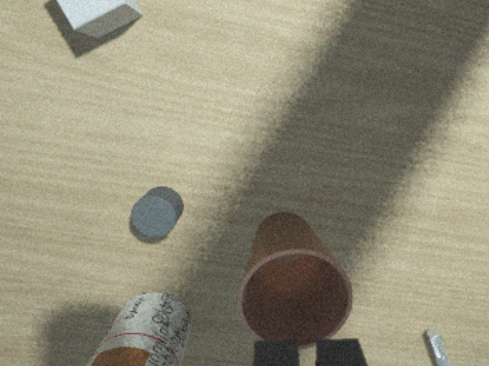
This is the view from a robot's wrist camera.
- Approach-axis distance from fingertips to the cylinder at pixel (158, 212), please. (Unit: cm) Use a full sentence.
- Along the gripper's pointing direction, the cylinder at pixel (158, 212) lies ahead of the fingertips by 16.2 centimetres.
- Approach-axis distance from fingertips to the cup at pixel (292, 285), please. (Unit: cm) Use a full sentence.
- Along the gripper's pointing direction, the cup at pixel (292, 285) lies ahead of the fingertips by 16.3 centimetres.
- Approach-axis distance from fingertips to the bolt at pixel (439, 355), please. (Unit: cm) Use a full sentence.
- Along the gripper's pointing direction, the bolt at pixel (439, 355) lies ahead of the fingertips by 19.3 centimetres.
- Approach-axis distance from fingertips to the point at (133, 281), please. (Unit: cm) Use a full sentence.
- Along the gripper's pointing direction, the point at (133, 281) lies ahead of the fingertips by 19.3 centimetres.
